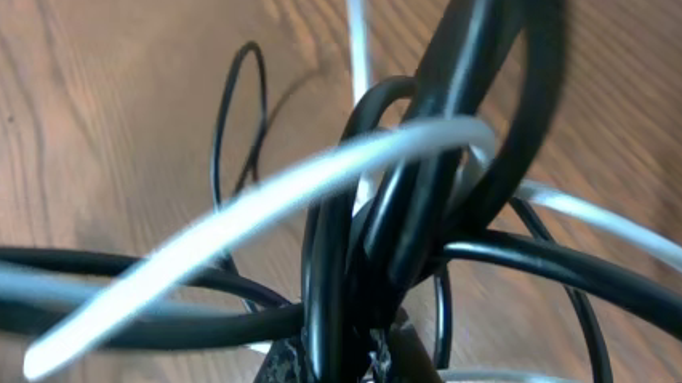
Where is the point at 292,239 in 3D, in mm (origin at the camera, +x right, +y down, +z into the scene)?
(-29, 29, 312)

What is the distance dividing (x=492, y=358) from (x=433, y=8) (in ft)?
0.68

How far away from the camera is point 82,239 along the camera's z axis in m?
0.40

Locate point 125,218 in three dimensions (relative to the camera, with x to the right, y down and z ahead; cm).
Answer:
(-15.9, 2.0, 38.3)

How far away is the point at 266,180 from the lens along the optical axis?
0.34 meters

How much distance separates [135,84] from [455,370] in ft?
1.10

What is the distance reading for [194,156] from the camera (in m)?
0.37

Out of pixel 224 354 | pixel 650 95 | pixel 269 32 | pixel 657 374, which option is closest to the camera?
pixel 657 374

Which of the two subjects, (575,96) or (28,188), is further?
(28,188)

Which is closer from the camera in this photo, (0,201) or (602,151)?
(602,151)

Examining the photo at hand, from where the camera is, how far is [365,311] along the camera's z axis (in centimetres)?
8.5

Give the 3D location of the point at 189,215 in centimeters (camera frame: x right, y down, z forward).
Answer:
(-10.4, 1.6, 35.5)

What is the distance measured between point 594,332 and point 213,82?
0.30 meters

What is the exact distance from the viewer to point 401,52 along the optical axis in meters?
0.32

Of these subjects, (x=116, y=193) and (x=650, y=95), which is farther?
(x=116, y=193)

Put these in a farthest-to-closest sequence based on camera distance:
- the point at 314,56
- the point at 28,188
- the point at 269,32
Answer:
the point at 28,188, the point at 269,32, the point at 314,56

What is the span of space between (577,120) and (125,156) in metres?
0.32

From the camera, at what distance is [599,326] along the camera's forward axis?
23.0 centimetres

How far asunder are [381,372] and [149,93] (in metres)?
0.39

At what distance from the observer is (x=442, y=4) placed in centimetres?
31.8

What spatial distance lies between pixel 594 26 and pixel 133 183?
325 mm

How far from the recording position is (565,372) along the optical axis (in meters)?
0.23

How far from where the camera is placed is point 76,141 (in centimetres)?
43.9
